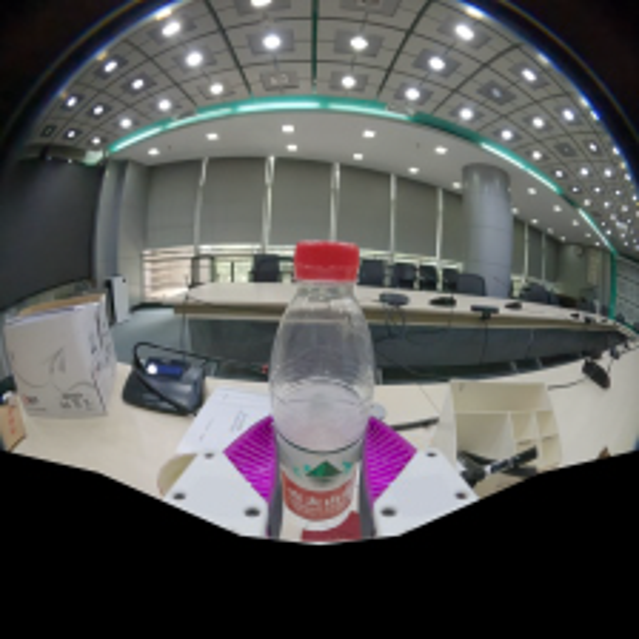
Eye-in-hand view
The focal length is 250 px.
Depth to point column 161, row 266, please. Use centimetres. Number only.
417.2
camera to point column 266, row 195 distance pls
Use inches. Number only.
168.2
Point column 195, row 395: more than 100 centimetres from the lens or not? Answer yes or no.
No
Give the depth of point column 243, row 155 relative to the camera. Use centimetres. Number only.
386.0
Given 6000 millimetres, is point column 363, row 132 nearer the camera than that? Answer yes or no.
Yes
